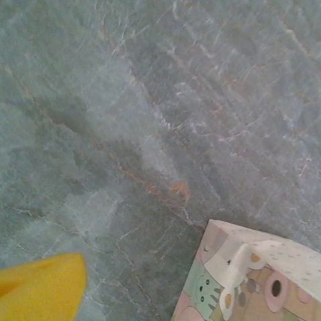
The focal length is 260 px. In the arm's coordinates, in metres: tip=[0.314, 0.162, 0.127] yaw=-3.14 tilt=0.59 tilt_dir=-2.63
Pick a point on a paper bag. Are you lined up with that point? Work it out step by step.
Paper bag: at (277, 268)
Where the gripper would land: (125, 186)
Gap right in the image ~ 0.065 m
Gap up in the image ~ -0.039 m
Image right, in the arm's axes = (cos(yaw), sin(yaw)) = (cos(-3.14), sin(-3.14)) = (-1.000, -0.002)
Image up, in the arm's axes = (-sin(yaw), cos(yaw)) = (0.002, -1.000)
Move = gap right * image right + gap up * image up = 0.065 * (-1.000, -0.002) + (-0.039) * (0.002, -1.000) = (-0.065, 0.039) m
Target = tip + move = (0.314, 0.162) + (-0.065, 0.039) = (0.249, 0.201) m
Distance to move = sqrt((-0.065)**2 + 0.039**2) = 0.076 m
Lined up (within 0.02 m)? 0.076 >= 0.02, so no
